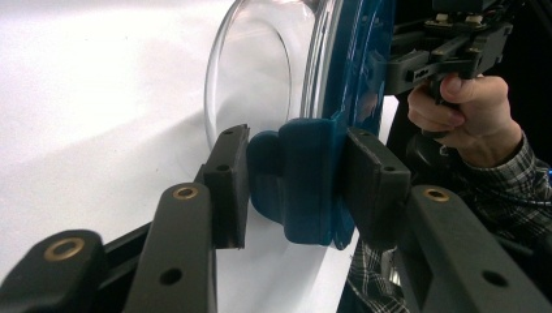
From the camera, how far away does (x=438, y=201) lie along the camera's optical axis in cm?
7.1

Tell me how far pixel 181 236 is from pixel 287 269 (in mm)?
130

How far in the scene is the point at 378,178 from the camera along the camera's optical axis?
7.9cm

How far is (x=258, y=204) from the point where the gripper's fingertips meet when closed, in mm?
30

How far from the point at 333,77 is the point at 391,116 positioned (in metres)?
0.404

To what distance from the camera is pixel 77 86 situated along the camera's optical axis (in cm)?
14.1

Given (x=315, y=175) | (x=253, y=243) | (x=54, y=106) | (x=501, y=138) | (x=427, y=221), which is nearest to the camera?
(x=427, y=221)

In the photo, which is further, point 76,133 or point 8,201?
point 76,133

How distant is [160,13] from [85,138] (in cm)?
12.6

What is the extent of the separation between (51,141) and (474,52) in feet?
0.821

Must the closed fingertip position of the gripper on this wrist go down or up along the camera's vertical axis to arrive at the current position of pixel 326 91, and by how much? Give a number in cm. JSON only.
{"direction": "up", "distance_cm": 2.7}

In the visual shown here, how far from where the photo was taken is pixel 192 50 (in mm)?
214

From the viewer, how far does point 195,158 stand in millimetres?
170

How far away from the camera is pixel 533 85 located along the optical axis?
95.9 cm

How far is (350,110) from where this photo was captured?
121 millimetres

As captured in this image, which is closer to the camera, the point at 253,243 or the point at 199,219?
the point at 199,219

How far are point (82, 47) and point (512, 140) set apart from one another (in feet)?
1.138

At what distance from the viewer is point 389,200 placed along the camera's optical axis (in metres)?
0.079

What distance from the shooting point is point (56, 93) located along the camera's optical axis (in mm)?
133

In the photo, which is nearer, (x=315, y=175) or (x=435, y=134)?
(x=315, y=175)

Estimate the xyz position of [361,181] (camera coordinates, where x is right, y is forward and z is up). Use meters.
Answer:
(0.027, 0.091, -0.008)

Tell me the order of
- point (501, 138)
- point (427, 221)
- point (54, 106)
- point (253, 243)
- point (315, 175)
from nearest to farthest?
1. point (427, 221)
2. point (315, 175)
3. point (54, 106)
4. point (253, 243)
5. point (501, 138)

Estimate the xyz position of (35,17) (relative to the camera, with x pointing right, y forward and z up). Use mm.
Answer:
(-123, 144, 71)

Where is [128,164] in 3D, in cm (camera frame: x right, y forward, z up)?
(-7.4, 14.0, -0.4)

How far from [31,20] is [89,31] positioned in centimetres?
2.5

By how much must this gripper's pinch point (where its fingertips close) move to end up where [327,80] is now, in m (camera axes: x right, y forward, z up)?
(0.010, -0.001, 0.032)

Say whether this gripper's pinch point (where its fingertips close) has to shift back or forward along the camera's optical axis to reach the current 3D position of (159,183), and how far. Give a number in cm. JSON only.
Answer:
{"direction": "forward", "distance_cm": 3.5}
